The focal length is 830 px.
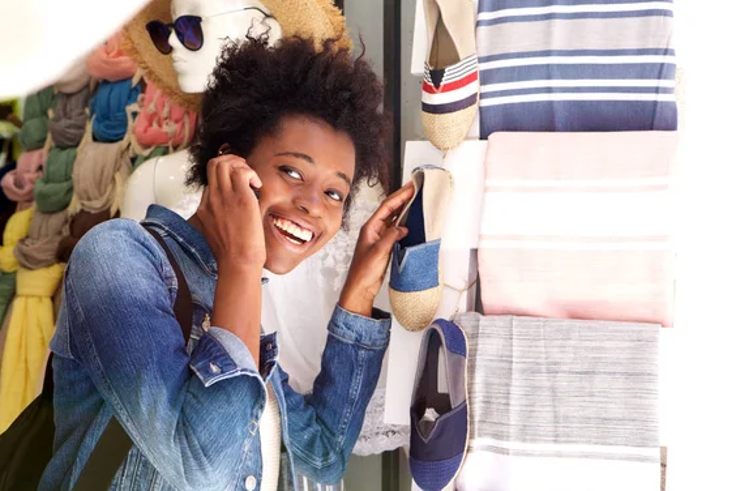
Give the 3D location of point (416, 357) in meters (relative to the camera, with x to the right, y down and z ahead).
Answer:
(0.07, 0.15, 1.12)

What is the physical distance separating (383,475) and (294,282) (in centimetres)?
34

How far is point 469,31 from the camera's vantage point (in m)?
1.10

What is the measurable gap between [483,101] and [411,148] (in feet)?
0.39

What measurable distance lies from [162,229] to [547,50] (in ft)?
1.76

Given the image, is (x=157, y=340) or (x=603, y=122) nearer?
(x=157, y=340)

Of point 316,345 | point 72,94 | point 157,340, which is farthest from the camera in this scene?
point 72,94

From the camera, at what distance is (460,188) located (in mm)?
1113

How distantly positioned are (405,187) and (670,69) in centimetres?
36

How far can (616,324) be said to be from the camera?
1007 mm

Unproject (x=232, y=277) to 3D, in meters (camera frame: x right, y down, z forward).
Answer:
(-0.14, 0.03, 0.85)

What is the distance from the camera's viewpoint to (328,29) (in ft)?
4.19

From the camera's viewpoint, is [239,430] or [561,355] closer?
[239,430]

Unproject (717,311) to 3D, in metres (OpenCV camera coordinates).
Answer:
(0.43, 0.08, 1.03)

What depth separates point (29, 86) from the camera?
4.68ft

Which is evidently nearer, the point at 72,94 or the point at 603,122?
the point at 603,122

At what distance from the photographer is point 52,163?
156cm

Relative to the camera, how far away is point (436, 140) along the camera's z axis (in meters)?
1.10

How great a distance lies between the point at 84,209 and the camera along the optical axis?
5.00 ft

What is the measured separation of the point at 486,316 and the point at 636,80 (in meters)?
0.35

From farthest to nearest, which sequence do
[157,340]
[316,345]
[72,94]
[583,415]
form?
[72,94] > [316,345] > [583,415] > [157,340]

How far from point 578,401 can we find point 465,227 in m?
0.27

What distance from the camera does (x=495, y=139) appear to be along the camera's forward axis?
3.56ft
